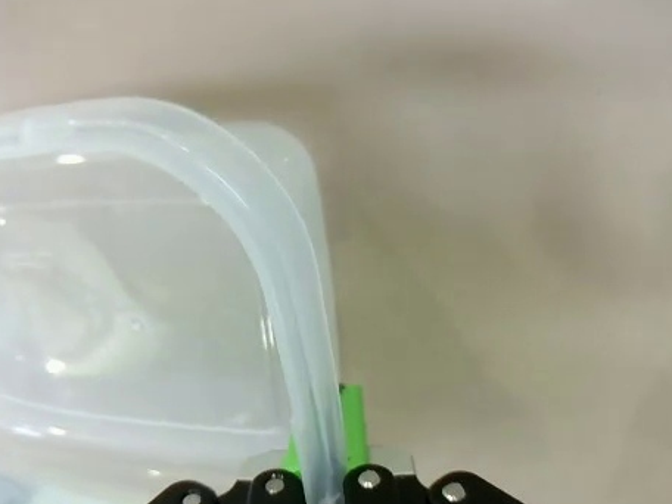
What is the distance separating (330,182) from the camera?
18.5 centimetres

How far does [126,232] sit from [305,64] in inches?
3.66

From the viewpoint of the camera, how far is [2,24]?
0.190m

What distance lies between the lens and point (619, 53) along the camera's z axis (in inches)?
5.80

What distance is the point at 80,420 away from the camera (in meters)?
0.239

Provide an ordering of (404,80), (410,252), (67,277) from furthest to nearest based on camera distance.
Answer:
(67,277) → (410,252) → (404,80)

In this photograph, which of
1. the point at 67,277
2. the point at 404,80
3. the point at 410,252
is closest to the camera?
the point at 404,80

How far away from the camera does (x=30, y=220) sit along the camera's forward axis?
0.678 feet

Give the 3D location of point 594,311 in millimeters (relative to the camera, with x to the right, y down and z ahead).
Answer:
(94, 20, 179)

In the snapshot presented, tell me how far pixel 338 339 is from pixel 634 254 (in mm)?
116

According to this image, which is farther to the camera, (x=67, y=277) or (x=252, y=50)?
(x=67, y=277)

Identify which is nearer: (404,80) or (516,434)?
(404,80)

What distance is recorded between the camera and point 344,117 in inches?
6.93

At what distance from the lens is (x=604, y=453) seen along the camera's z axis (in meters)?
0.198

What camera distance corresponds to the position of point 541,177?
16.8cm

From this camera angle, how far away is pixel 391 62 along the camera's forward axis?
0.166 meters

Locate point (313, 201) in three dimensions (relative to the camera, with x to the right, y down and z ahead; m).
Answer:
(-0.008, -0.018, 0.187)

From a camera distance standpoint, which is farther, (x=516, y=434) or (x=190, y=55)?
(x=516, y=434)

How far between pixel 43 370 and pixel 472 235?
8.23 inches

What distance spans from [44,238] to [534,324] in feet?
0.661

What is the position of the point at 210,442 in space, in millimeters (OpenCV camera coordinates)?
(-56, 84, 223)

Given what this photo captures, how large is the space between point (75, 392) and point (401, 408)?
6.13 inches

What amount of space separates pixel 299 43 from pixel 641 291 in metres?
0.147
